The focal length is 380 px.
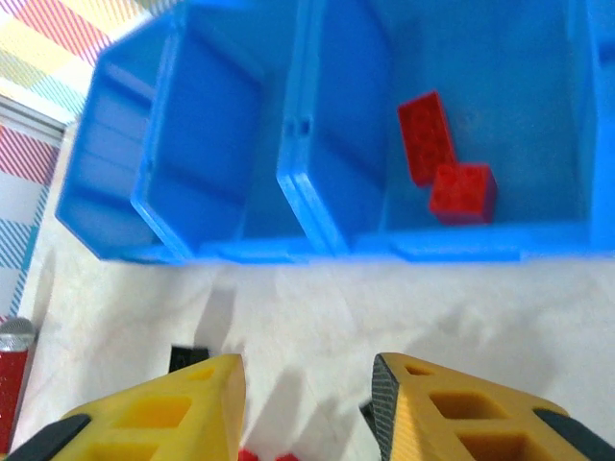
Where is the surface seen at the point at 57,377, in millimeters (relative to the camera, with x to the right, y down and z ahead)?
(-342, 203, 520)

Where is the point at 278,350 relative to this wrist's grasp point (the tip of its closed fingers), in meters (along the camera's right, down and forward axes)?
(-0.023, 0.068, 0.236)

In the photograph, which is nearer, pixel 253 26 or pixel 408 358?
pixel 408 358

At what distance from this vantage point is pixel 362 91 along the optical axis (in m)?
0.282

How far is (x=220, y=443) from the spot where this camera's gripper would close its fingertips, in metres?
0.029

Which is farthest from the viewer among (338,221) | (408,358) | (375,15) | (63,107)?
(63,107)

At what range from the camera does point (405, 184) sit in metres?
0.295

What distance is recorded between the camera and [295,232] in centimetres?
34.5

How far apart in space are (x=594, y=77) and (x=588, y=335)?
141 millimetres

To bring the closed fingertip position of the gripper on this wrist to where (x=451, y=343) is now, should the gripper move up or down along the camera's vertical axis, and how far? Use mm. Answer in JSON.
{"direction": "down", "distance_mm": 40}

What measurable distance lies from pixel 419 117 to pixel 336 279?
14.2cm

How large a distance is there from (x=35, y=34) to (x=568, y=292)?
0.698m

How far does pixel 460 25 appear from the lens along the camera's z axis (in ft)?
0.998

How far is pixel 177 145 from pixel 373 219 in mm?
176

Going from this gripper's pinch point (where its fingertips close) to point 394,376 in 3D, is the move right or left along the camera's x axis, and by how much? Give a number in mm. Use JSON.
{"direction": "right", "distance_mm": 17}

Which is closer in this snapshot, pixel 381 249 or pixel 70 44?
pixel 381 249

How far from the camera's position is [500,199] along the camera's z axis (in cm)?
25.5

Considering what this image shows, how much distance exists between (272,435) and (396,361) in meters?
0.271

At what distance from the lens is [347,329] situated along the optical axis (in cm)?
29.7

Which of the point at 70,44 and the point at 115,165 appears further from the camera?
the point at 70,44

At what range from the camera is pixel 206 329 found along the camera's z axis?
1.256ft

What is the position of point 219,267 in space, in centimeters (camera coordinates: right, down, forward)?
(-8.7, 3.7, 39.5)

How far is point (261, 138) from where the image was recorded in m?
0.399

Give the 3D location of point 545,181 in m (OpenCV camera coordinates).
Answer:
(0.157, -0.032, 0.243)

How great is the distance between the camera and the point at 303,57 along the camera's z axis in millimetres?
237

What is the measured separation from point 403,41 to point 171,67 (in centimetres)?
20.3

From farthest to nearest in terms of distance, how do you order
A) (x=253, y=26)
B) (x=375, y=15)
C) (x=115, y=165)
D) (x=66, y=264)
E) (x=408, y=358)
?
1. (x=66, y=264)
2. (x=115, y=165)
3. (x=253, y=26)
4. (x=375, y=15)
5. (x=408, y=358)
